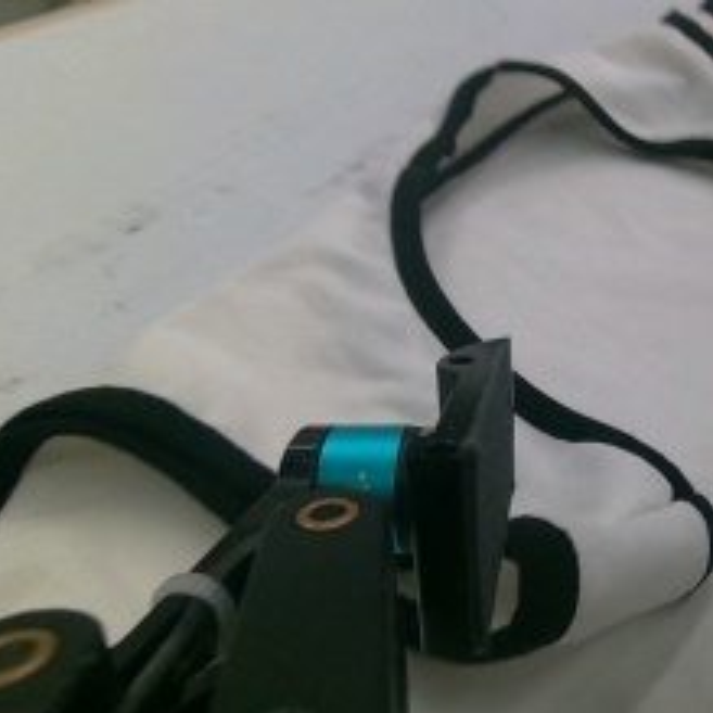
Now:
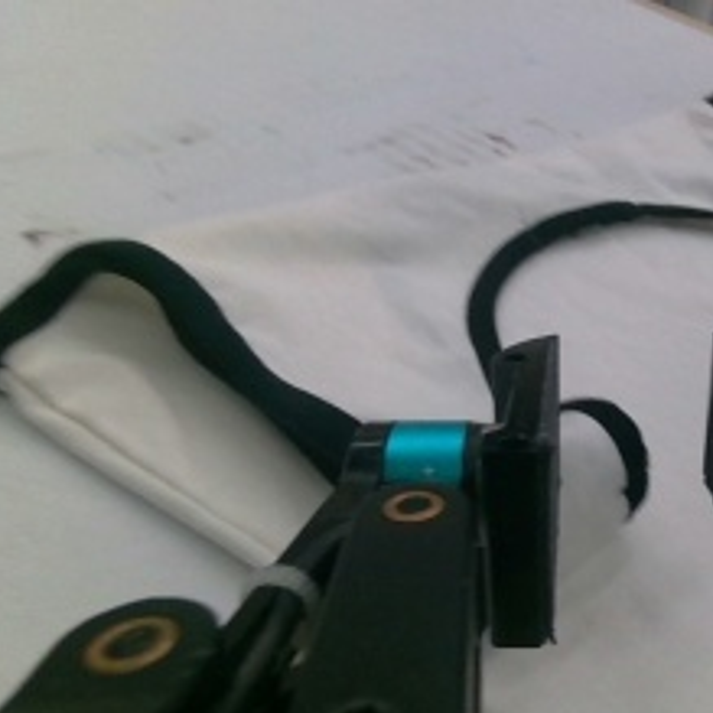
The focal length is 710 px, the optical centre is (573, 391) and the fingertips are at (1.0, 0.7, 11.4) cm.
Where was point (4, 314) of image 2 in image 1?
out of view
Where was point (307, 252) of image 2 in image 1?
[266, 318]
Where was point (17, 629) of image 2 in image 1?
out of view
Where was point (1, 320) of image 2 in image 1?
out of view
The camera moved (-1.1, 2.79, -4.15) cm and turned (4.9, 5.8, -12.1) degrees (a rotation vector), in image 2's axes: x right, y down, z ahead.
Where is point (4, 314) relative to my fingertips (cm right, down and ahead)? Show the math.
Match in image 1: out of view, so can't triangulate
Estimated depth ≈ 16.9 cm
Right of the camera ≈ -13.7 cm
Down from the camera ≈ -1.9 cm
Offset = (right, down, depth) − fingertips = (-13.7, -1.9, 16.9) − (1.0, 0.7, 11.4) = (-14.7, -2.6, 5.5) cm
Between the fingers? no
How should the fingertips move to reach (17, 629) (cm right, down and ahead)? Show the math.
Match in image 1: out of view, so can't triangulate
Estimated depth ≈ 12.6 cm
Right of the camera ≈ -10.0 cm
Down from the camera ≈ 4.3 cm
Offset = (right, down, depth) − fingertips = (-10.0, 4.3, 12.6) − (1.0, 0.7, 11.4) = (-11.0, 3.6, 1.2) cm
Between the fingers? no
